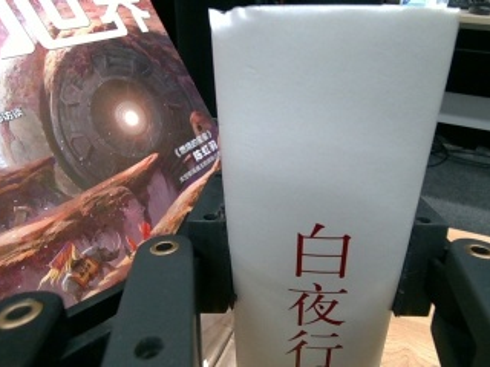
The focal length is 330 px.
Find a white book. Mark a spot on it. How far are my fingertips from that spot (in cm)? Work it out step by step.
Where the fingertips would meet: at (301, 202), depth ≈ 11.2 cm
White book: at (334, 176), depth ≈ 6.0 cm
Forward = object depth − fingertip depth = 6.0 − 11.2 = -5.2 cm
Right of the fingertips ≈ 0.2 cm
Down from the fingertips ≈ -0.8 cm
Distance = √(forward² + right² + down²) = √((-5.2)² + 0.2² + (-0.8)²) = 5.3 cm
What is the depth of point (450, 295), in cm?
7.0
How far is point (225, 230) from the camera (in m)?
0.08
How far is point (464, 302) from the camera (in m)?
0.06
